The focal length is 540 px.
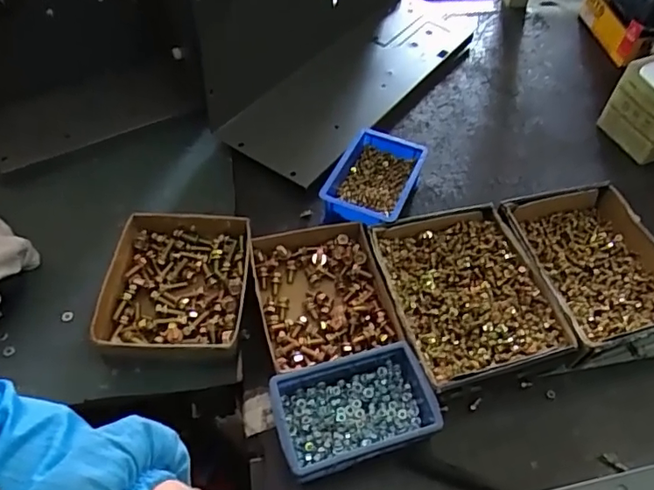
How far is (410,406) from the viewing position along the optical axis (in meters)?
0.536

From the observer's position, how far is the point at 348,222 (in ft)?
2.118

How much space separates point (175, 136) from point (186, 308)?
0.299 m

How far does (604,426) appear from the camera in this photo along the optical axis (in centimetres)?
53.3

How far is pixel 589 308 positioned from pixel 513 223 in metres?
0.134

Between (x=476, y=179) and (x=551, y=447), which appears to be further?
(x=476, y=179)

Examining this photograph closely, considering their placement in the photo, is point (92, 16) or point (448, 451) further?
point (92, 16)

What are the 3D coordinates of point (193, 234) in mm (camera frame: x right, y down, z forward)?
(-156, -13, 649)

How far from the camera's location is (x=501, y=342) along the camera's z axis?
1.889 feet

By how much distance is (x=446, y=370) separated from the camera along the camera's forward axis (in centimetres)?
56.7

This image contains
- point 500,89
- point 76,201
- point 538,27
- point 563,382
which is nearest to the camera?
point 563,382

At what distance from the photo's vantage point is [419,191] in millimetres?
732

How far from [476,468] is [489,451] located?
0.023m

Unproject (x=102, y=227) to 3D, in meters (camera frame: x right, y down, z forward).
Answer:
(-0.279, -0.021, 0.697)

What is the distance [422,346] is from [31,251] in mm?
445

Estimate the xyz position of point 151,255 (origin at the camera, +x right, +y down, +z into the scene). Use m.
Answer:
(-0.200, 0.013, 0.634)

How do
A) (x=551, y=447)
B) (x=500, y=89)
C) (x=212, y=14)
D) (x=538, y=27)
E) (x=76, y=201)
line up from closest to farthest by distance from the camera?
(x=551, y=447), (x=76, y=201), (x=212, y=14), (x=500, y=89), (x=538, y=27)

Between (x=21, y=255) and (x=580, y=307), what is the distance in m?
0.636

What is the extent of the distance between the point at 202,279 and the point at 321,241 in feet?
0.467

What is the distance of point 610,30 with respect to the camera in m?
0.994

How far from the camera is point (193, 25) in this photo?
33.43 inches

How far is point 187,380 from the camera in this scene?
566 mm

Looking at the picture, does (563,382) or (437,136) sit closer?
(563,382)
